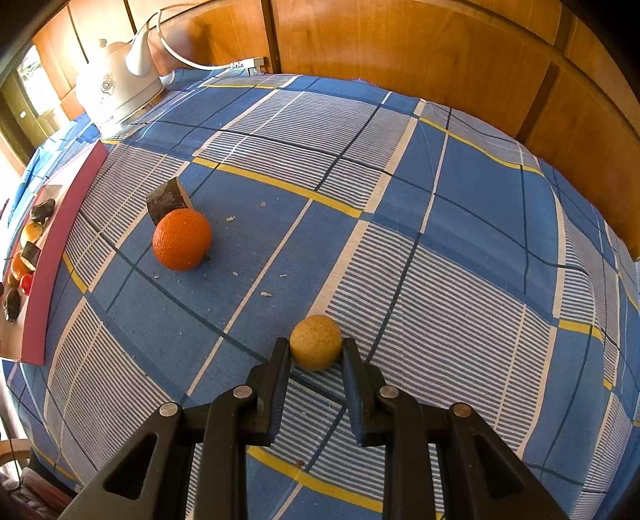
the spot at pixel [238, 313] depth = 5.3 inches
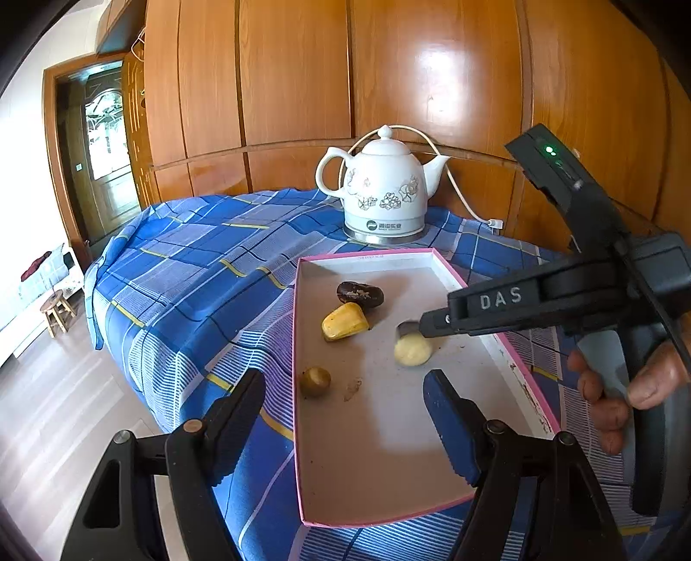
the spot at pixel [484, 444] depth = 2.6 inches
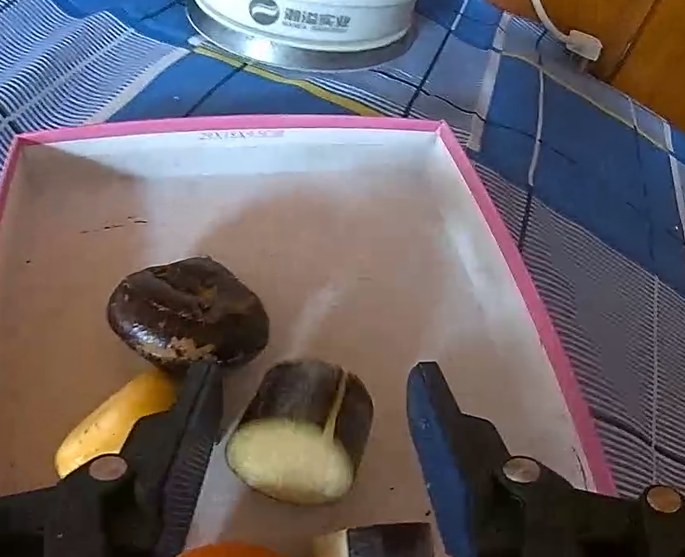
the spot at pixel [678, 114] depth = 15.3 inches
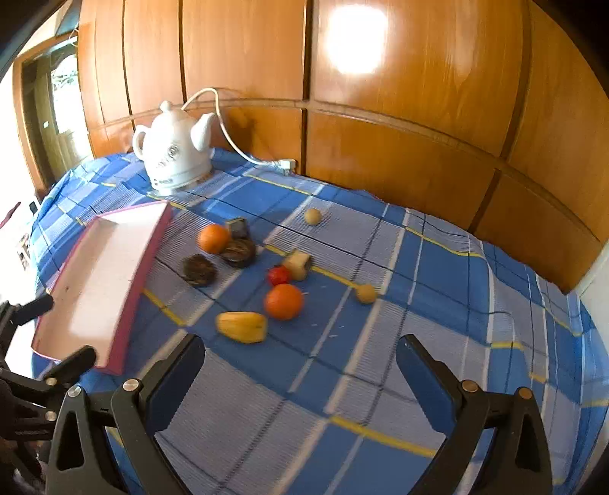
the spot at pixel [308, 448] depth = 6.2 inches
